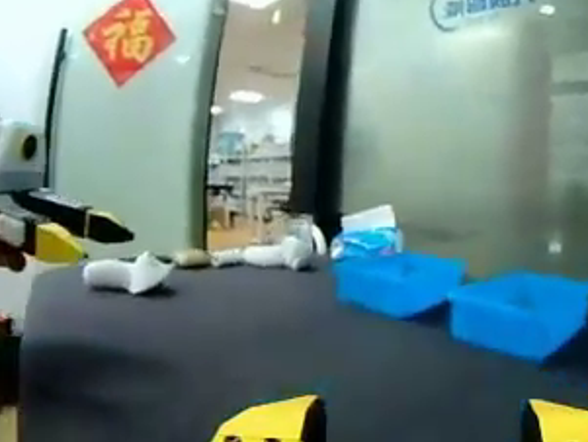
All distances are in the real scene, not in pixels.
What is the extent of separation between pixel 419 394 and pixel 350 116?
0.799m

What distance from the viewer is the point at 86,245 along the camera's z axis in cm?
164.2

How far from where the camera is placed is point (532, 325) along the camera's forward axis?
0.325 meters

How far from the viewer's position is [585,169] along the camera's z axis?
0.512 meters

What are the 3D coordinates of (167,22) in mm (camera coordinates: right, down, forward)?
(-633, -858, 1672)

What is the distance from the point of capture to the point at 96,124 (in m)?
1.614

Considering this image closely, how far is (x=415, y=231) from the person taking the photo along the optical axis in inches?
32.54

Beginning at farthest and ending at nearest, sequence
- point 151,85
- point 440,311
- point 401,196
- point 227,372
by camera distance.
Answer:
point 151,85 > point 401,196 > point 440,311 > point 227,372

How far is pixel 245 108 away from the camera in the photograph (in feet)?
5.881

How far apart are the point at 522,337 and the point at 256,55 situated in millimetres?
1609

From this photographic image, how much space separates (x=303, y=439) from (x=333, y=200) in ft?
3.154

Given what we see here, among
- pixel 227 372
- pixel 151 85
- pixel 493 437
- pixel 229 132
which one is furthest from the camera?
pixel 229 132

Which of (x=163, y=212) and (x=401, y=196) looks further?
(x=163, y=212)

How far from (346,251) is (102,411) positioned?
24.07 inches

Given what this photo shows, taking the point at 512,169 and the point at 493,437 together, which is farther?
the point at 512,169

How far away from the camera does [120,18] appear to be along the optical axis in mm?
1571

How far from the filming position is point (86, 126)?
159.7 cm

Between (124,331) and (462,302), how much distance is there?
36.2 centimetres

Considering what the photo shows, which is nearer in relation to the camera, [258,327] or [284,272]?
[258,327]

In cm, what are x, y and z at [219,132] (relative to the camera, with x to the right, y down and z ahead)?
(-35.6, -39.6, 186.7)

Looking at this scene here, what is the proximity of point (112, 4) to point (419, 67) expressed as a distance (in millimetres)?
1471

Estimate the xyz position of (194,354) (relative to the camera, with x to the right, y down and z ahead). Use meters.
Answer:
(-0.101, 0.123, 0.374)

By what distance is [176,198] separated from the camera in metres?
1.820
